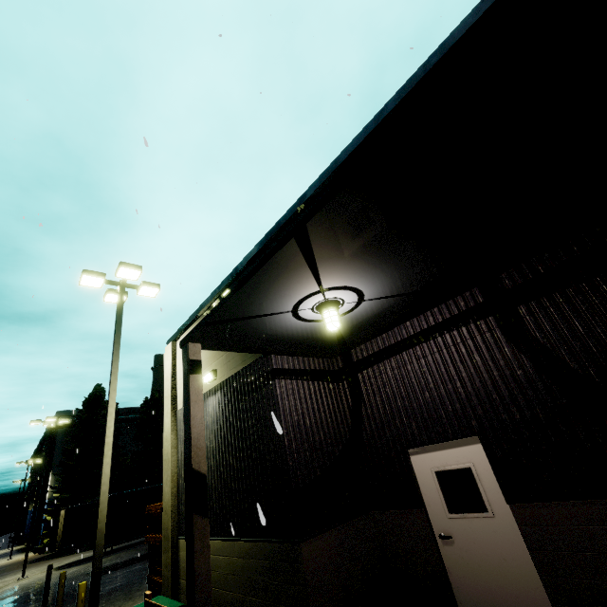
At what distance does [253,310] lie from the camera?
4703 mm

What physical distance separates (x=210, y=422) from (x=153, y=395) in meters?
31.8

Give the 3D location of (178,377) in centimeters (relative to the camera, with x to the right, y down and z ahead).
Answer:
(-433, 255, 1053)

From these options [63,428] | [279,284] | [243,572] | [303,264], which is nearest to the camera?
[303,264]

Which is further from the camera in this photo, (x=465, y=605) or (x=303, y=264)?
(x=465, y=605)

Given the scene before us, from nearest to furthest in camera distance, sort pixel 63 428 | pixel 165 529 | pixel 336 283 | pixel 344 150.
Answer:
pixel 336 283, pixel 344 150, pixel 165 529, pixel 63 428

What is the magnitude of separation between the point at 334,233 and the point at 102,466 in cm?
906

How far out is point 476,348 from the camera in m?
5.45

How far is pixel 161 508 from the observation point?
9.94m

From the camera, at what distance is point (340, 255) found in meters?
3.86

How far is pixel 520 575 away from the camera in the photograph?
15.0ft

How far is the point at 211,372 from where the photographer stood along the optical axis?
836cm

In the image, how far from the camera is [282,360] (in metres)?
6.82

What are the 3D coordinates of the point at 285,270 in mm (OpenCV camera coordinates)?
(-239, -422, 3914)

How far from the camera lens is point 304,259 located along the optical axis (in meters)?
3.78

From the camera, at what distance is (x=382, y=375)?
6793 millimetres

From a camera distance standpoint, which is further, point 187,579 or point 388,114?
point 388,114

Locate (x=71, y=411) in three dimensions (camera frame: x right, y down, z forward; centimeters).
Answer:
(-3293, 1528, 4309)

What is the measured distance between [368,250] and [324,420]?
14.5 feet

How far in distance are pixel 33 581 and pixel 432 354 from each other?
27.1m

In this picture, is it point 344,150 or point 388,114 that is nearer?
point 388,114

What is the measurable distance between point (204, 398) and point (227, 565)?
3.86 metres

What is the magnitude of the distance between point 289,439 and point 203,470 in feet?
6.39
